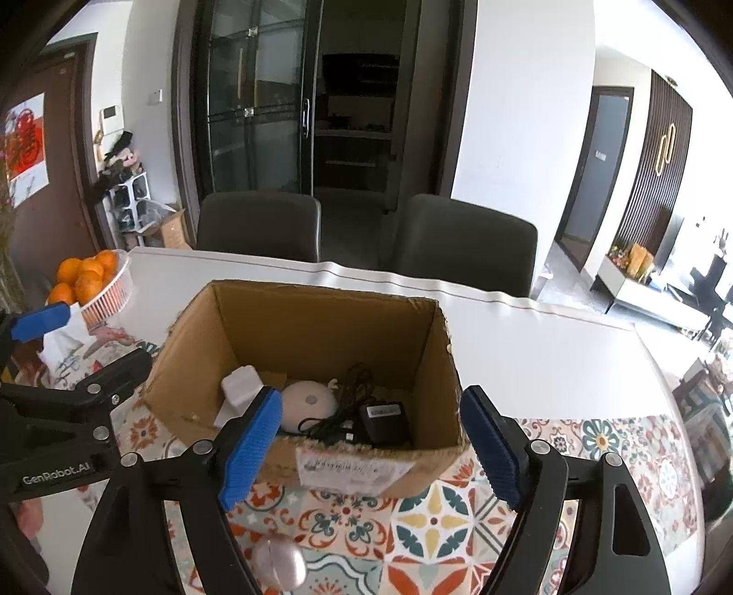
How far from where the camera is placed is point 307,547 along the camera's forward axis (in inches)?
7.91

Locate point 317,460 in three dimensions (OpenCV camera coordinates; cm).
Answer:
(-3.5, 9.4, 16.4)

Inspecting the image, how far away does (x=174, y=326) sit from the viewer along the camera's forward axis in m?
0.202

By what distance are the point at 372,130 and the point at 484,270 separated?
9.091 ft

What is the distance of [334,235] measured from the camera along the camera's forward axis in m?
2.173

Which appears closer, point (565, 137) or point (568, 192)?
point (565, 137)

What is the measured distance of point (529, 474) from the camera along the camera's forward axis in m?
0.064

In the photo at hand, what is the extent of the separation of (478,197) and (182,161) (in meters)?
1.652

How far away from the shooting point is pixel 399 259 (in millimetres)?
722

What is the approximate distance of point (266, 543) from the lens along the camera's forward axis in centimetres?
17.9

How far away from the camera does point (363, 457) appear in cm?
15.2

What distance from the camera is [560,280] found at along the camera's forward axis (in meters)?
2.148

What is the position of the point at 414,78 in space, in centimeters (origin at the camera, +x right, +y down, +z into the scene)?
(21.8, -116.7, 101.5)

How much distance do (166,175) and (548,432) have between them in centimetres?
206.4

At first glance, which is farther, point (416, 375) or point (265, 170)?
point (265, 170)

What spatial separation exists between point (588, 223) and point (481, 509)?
356.8 cm

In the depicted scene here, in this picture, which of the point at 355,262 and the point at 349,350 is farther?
the point at 355,262
